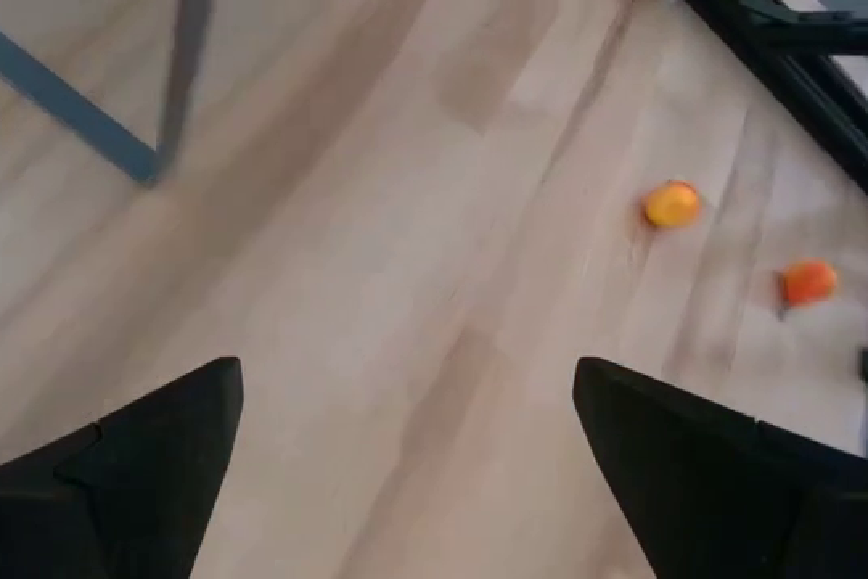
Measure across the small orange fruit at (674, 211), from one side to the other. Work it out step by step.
Actual span ≈ 2.8 cm
Edge pixels: (665, 185), (679, 226)
Span in the image = √((679 − 665)² + (226 − 185)²) = 43 px
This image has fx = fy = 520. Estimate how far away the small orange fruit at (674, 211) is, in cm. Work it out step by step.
Distance = focal length × actual span / span in the image = 520 × 2.8 / 43 = 33.9 cm
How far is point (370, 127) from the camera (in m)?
0.275
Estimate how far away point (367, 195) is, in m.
0.265
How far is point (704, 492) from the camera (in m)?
0.072
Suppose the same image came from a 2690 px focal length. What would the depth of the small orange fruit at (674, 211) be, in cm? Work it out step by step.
Distance = focal length × actual span / span in the image = 2690 × 2.8 / 43 = 175.2 cm
